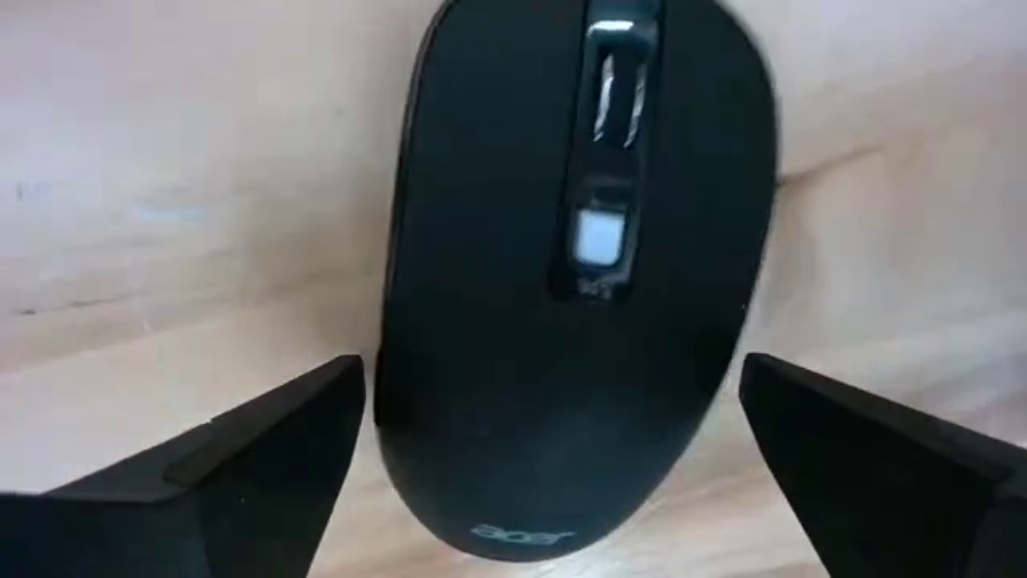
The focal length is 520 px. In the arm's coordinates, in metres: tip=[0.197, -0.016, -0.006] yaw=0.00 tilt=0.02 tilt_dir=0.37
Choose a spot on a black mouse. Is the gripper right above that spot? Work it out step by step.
Black mouse: at (581, 259)
Going straight down, the gripper lands at: (559, 379)
Error right in the image ≈ 0.002 m
Error up in the image ≈ 0.029 m
Image right, in the arm's axes = (cos(yaw), sin(yaw)) = (cos(0.00), sin(0.00)) = (1.000, 0.000)
Image up, in the arm's axes = (-sin(yaw), cos(yaw)) = (0.000, 1.000)
Move = error right × image right + error up × image up = 0.002 × (1.000, 0.000) + 0.029 × (0.000, 1.000) = (0.002, 0.029) m
Target = tip + move = (0.197, -0.016) + (0.002, 0.029) = (0.199, 0.013) m
Distance to move = √(0.002² + 0.029²) = 0.029 m
Lined up (within 0.02 m)? 0.029 ≥ 0.02, so no
